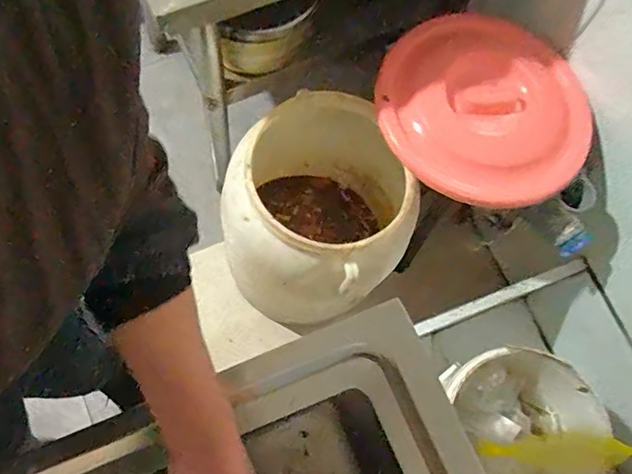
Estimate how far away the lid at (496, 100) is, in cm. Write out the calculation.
Edges: (375, 112), (591, 112)
Actual size ≈ 36.7 cm
Size in the image = 591 - 375 = 216 px
Focal length ≈ 500 px
Distance = focal length · actual size / size in the image = 500 · 36.7 / 216 = 85.0 cm
